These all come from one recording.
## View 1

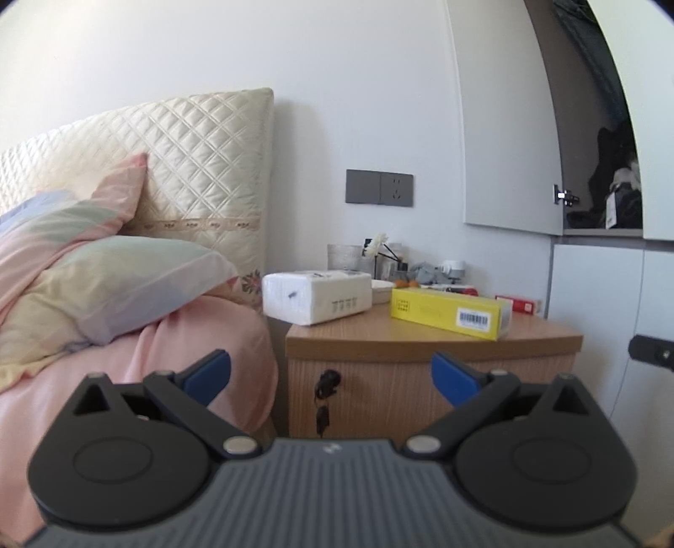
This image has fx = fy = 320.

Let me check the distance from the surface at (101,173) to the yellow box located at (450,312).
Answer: approx 29.3 inches
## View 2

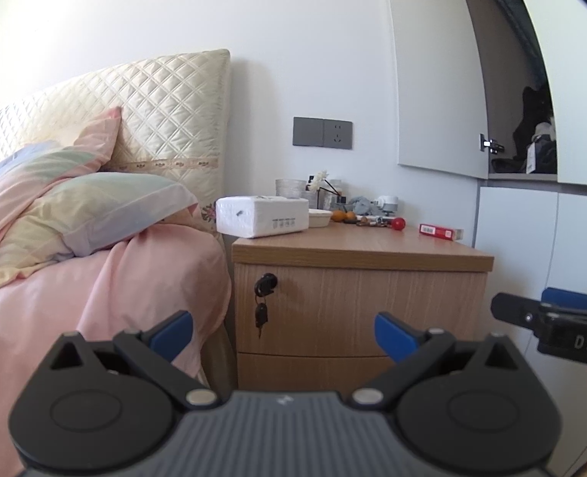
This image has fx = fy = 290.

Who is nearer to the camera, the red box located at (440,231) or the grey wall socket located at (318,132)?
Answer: Pretty sure it's the red box.
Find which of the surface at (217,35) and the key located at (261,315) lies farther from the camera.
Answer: The surface at (217,35), it's more distant.
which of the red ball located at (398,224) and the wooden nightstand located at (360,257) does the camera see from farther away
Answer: The red ball is the more distant one.
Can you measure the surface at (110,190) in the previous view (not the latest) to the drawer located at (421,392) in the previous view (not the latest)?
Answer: Somewhere around 26.5 inches.
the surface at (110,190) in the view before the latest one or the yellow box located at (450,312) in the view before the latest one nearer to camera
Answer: The yellow box located at (450,312) in the view before the latest one is nearer the lens.
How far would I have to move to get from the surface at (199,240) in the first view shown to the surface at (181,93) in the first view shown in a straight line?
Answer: Close to 19.1 inches.
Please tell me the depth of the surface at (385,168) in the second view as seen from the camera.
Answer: I'd estimate 31.5 inches.
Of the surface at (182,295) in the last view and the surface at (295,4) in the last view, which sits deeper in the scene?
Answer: The farther one is the surface at (295,4) in the last view.
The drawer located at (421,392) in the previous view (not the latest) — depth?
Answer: Approximately 13.4 inches.
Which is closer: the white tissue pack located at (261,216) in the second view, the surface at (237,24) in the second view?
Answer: The white tissue pack located at (261,216) in the second view is in front.
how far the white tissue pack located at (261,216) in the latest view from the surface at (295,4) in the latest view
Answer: Somewhere around 31.1 inches.
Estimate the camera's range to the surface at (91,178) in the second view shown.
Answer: 14.1 inches from the camera.
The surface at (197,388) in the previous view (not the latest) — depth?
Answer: It's 4.0 inches away.
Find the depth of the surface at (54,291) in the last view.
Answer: Maybe 7.7 inches.
